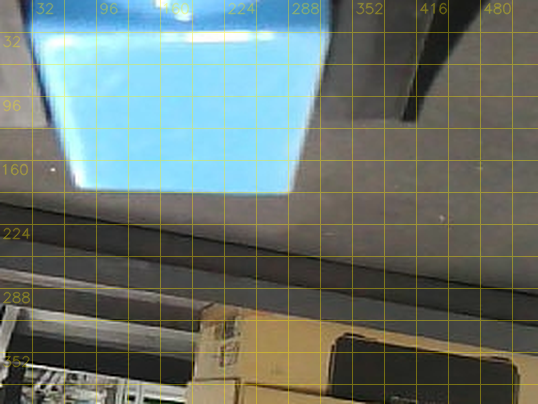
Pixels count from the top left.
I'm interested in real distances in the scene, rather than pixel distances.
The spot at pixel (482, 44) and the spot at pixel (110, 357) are one hundred thirty-two centimetres apart.
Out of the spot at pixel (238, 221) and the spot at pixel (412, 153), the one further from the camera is the spot at pixel (238, 221).
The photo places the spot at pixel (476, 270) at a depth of one hundred eight centimetres.
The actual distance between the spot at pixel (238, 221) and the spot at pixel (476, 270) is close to thirty centimetres.
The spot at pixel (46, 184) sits ninety-three centimetres from the camera.
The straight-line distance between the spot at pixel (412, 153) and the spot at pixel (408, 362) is thirty-five centimetres.
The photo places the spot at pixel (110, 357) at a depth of one hundred eighty-three centimetres.
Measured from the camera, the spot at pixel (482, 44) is sixty-seven centimetres away.
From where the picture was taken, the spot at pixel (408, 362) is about one hundred eight centimetres away.
